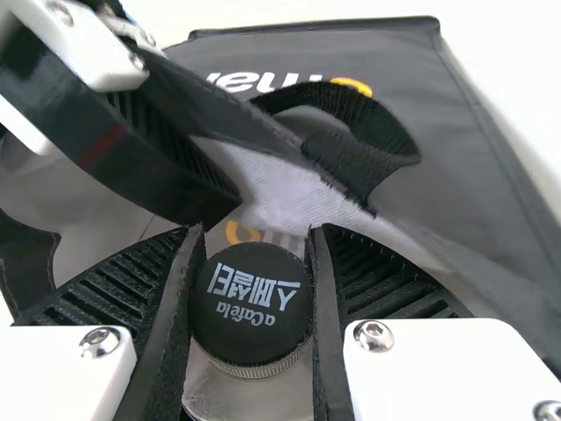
**Question:** What's the camera's distance to pixel (454,334), in cm? A rough figure will do.
**Answer:** Pixel (454,334) sits about 7 centimeters away.

**Question:** How far off is pixel (346,215) from whoever took this picture, in cm? A rough figure will do.
**Answer:** Maybe 15 centimeters.

**Question:** For this photo, is pixel (495,357) or pixel (227,297) closer to the camera?
**Answer:** Pixel (495,357) is in front.

**Question:** what is distance of pixel (102,83) to the camera
Report lengths in cm. A rough figure will do.
**Answer:** About 11 centimeters from the camera.

**Question:** From where this photo was taken, how far away is pixel (278,317), in cm? A rough figure will do.
**Answer:** It's about 9 centimeters away.

**Question:** How far away does pixel (147,132) sit from the point where this was shot, in cm? A rough figure will do.
**Answer:** 12 centimeters, roughly.

**Question:** Report the point-to-point distance between pixel (102,83) and pixel (278,317). Report lengths in cm. A rough figure will do.
**Answer:** 9 centimeters

